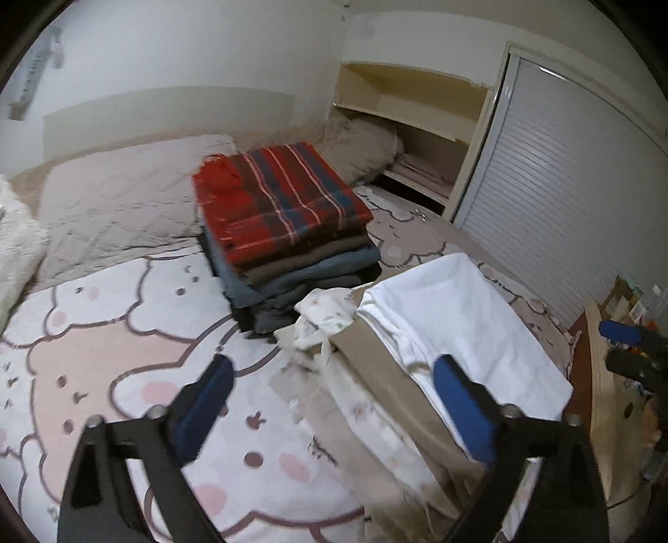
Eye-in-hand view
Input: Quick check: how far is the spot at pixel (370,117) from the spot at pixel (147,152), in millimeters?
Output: 1055
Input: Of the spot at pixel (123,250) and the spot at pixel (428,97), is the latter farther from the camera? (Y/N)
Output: Y
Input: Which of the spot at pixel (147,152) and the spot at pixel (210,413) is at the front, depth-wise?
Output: spot at pixel (210,413)
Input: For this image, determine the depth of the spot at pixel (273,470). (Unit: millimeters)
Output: 259
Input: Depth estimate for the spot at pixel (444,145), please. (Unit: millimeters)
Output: 1039
